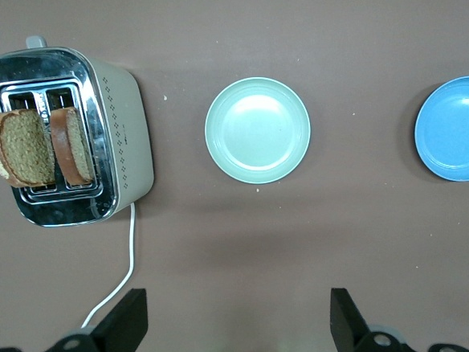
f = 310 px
Which way is the bread slice seen at [27, 161] from the fingertips, left or right, and how far in mm? Return JSON. Count right as positive.
=> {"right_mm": -306}
Which way is the toaster from the fingertips, left or right, and how far in mm? Return JSON. Count right as positive.
=> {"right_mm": -279}
How far forward until the jaws are level with the bread slice seen at [27, 161] in mm? Return JSON.
=> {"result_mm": 261}
would 200 millimetres of forward travel leave the gripper short of the toaster
Return JSON.
=> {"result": true}
